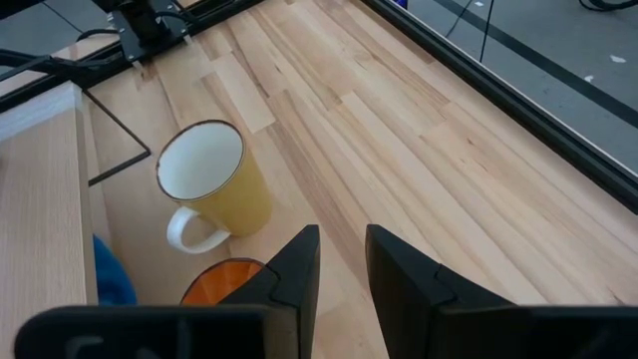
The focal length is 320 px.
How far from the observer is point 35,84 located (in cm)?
61.0

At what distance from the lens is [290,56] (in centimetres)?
55.5

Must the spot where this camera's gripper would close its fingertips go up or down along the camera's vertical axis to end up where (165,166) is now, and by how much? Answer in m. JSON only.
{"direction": "up", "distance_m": 0.035}

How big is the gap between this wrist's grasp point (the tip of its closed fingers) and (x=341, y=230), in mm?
270

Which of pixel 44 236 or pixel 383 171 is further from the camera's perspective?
pixel 383 171

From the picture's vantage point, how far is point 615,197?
0.341 metres

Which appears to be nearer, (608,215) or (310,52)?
(608,215)

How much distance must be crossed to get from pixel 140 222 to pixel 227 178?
0.204 m

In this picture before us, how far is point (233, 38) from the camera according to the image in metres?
0.612

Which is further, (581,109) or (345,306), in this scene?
(581,109)

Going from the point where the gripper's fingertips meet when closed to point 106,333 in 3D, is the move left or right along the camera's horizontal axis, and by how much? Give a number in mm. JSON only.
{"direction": "left", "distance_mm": 34}

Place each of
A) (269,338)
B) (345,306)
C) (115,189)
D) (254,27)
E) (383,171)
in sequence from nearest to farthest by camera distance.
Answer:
(269,338)
(345,306)
(383,171)
(115,189)
(254,27)

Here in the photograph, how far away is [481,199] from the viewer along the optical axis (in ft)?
1.202

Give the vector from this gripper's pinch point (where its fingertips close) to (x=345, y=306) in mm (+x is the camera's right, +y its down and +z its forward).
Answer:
(18, 110, 224)

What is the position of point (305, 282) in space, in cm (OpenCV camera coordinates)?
(-0.2, 2.1, 6.6)

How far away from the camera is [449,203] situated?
0.371 meters

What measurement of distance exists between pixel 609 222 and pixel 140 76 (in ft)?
2.419

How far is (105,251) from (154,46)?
40.8cm

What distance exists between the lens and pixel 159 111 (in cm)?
54.4

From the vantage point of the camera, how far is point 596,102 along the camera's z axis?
1.377 meters

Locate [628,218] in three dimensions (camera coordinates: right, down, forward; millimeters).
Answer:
(322, 38, 330)

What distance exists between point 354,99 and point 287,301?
17.65 inches

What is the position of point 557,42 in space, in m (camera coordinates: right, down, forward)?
(1.195, -0.696, 1.583)

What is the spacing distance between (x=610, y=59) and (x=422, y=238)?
1783mm

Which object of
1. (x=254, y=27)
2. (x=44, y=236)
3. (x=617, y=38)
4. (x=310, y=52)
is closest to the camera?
(x=44, y=236)

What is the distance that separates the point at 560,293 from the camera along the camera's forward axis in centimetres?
30.7

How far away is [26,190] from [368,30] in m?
0.518
